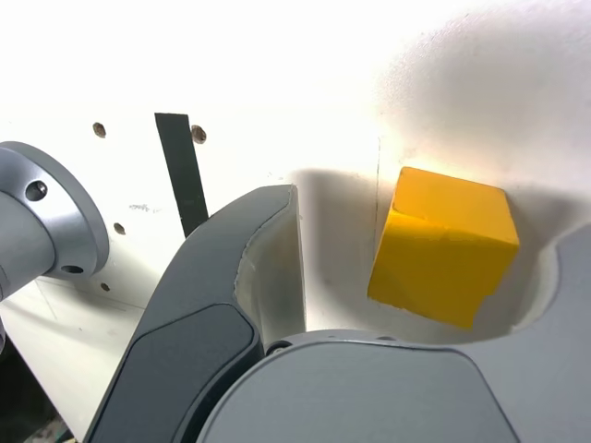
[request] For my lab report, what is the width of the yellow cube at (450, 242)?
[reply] 4.0 cm.
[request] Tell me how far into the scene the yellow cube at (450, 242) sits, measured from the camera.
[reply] 11.5 cm.
